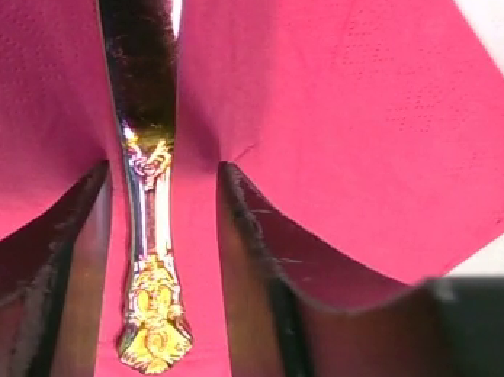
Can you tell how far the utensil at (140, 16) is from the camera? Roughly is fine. 12cm
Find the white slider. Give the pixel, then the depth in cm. I can't answer that: there isn't a white slider in the photo.
